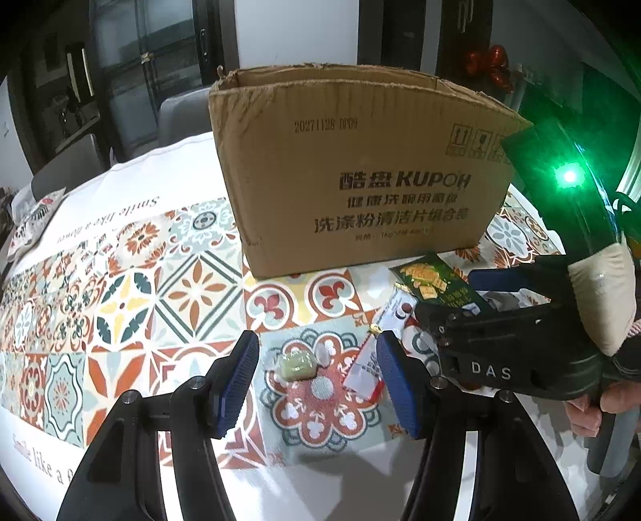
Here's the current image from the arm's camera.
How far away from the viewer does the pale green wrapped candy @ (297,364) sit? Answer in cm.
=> Roughly 15.4 centimetres
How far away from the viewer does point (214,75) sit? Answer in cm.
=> Roughly 87.9 centimetres
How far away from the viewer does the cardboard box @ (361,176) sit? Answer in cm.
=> Roughly 13.9 centimetres
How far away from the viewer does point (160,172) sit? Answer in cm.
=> Roughly 35.6 centimetres
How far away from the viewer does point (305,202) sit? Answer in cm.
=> Roughly 14.8 centimetres
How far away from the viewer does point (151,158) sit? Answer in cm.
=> Roughly 40.9 centimetres
